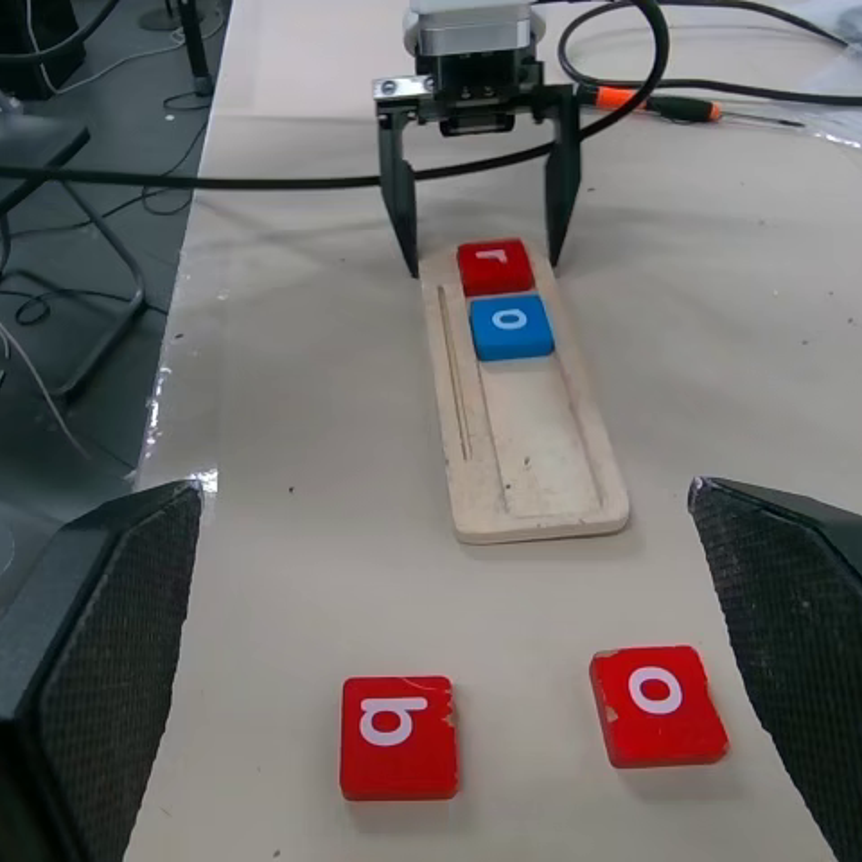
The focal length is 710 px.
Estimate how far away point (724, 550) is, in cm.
9.3
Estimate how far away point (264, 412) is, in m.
0.280
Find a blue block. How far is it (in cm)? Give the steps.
Location: (509, 324)
Edges: (474, 333), (548, 322)
Apparent size = sqrt((548 - 474)^2 + (333 - 322)^2) = 75 px
Physical size: about 3.2 cm
Distance = focal length * physical size / apparent size = 710 * 3.2 / 75 = 30.3 cm
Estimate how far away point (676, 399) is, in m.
0.278
